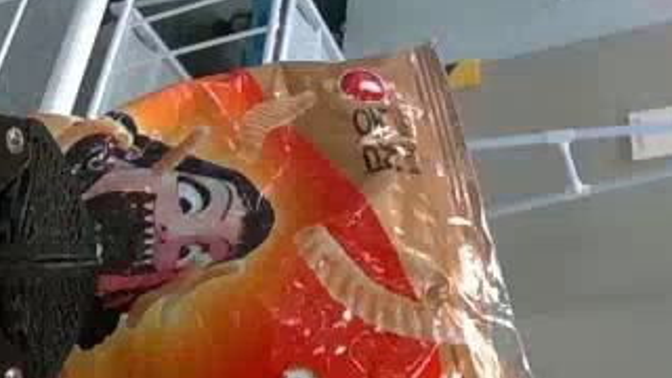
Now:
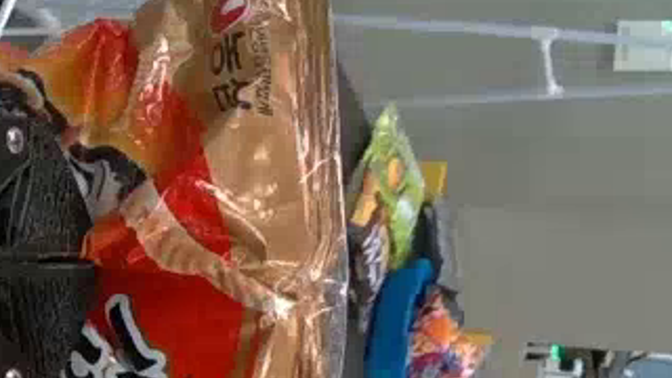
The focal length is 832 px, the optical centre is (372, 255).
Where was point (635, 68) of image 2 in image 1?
[653, 154]
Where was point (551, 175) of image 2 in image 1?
[593, 272]
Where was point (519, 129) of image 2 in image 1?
[553, 232]
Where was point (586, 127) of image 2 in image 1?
[619, 219]
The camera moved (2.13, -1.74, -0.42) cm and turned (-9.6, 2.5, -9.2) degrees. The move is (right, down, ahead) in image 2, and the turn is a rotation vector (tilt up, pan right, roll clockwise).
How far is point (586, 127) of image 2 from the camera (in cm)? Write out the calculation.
Same point in image 1: (619, 219)
Lens distortion: small
Corrected for the turn = (619, 219) rotated by (9.6, -2.5, 9.2) degrees = (598, 117)
Parallax in x = 598 - 586 = 12 px
Pixels from centre = 598 - 372 = 226 px
Depth = (focal length * move right - pixels from centre * move ahead) / parallax = (832 * 2.13 - 226 * (-0.42)) / 12 = (1772.16 - (-94.92)) / 12 = 1867.08 / 12 = 155.6 cm
